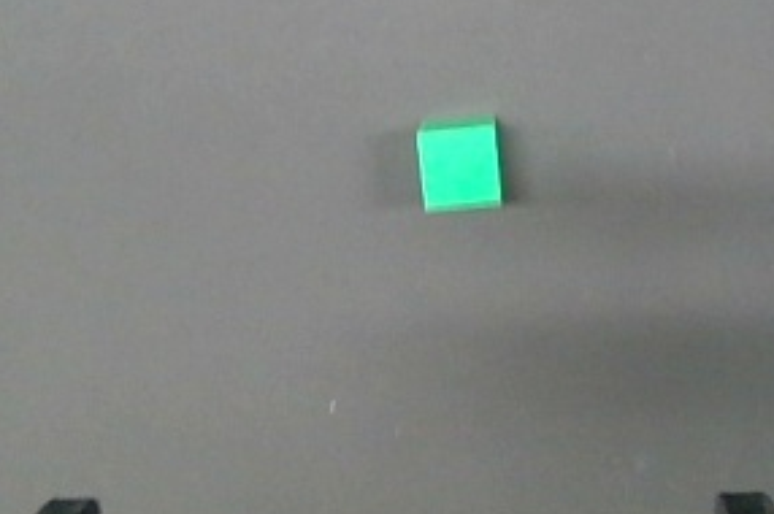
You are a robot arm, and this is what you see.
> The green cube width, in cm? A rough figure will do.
roughly 4 centimetres
